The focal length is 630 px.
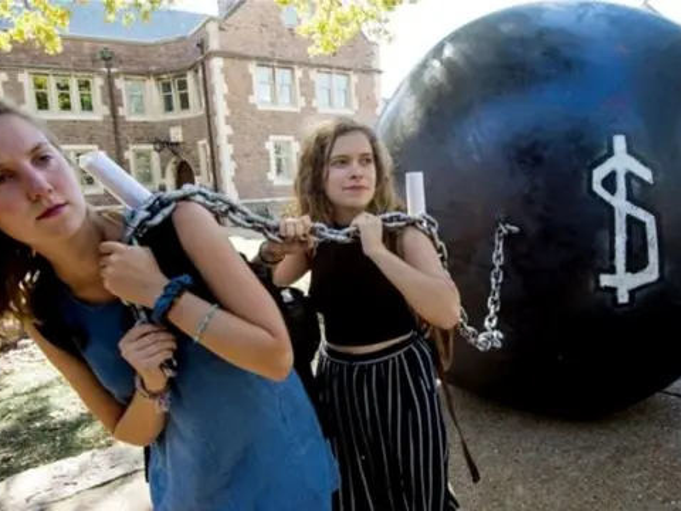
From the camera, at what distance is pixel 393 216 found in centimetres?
204

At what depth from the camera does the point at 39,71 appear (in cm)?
2377

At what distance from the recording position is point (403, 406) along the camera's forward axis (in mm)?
2139

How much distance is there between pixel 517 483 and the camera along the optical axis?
3.25 m

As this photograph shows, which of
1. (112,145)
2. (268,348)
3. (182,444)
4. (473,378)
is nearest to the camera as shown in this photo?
(268,348)

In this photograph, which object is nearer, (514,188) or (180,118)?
(514,188)

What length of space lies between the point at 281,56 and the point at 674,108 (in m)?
24.3

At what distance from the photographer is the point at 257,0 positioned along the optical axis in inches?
998

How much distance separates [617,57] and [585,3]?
491 millimetres

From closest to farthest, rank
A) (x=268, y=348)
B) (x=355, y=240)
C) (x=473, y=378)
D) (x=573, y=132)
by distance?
(x=268, y=348) → (x=355, y=240) → (x=573, y=132) → (x=473, y=378)

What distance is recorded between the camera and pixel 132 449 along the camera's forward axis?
390 cm

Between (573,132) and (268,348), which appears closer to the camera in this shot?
(268,348)

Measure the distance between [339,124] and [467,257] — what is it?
127 cm

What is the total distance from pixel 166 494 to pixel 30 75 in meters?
25.7

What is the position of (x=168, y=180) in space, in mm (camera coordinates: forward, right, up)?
(26826, -7292, 3153)

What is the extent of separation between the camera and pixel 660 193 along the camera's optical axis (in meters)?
2.96

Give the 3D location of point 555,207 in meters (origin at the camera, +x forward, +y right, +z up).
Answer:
(3.00, 1.03, 0.23)

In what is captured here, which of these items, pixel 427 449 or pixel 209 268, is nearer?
pixel 209 268

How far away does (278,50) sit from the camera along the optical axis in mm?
25713

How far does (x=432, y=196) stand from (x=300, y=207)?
114 centimetres

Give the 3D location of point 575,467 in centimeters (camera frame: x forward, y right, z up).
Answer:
(334, 125, -113)

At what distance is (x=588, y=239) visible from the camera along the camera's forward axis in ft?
9.82

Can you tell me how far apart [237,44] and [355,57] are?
551cm
